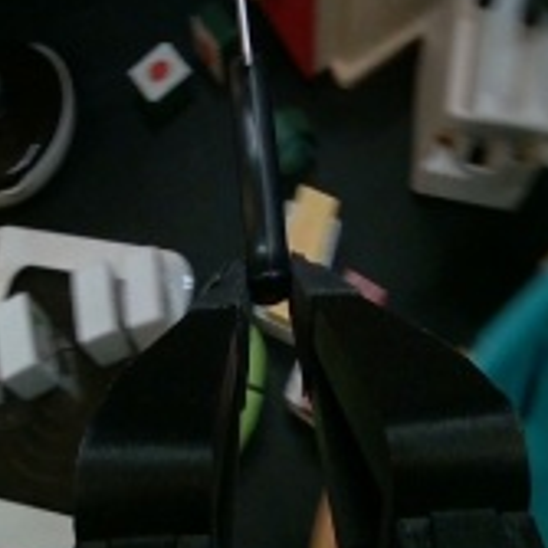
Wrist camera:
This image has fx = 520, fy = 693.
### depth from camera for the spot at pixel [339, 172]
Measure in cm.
38.6 centimeters

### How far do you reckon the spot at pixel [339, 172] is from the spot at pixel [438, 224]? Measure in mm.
75 millimeters

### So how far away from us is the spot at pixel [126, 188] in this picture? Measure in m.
0.384 meters

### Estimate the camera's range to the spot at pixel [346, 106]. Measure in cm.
40.6 centimeters

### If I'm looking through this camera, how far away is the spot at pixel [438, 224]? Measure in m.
0.365 meters

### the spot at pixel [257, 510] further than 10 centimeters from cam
Yes

